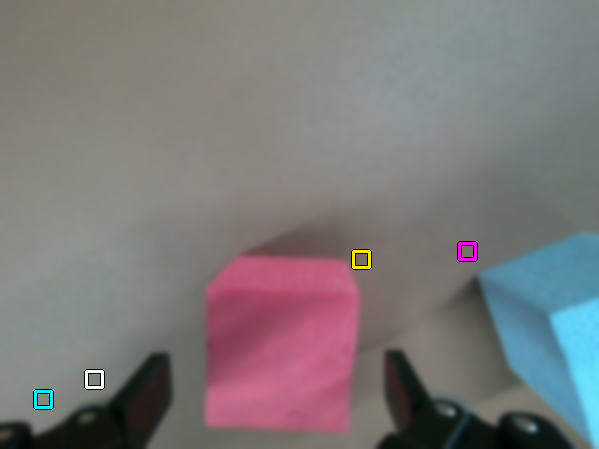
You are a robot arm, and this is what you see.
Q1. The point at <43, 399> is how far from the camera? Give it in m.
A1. The distance between the lens and the point at <43, 399> is 0.211 m.

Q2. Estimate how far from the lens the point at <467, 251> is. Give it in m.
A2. Seen from the camera, the point at <467, 251> lies at a depth of 0.194 m.

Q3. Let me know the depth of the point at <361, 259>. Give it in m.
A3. Judging by eye, the point at <361, 259> is 0.195 m from the camera.

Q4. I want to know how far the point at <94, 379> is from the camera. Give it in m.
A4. From the lens, the point at <94, 379> is about 0.208 m away.

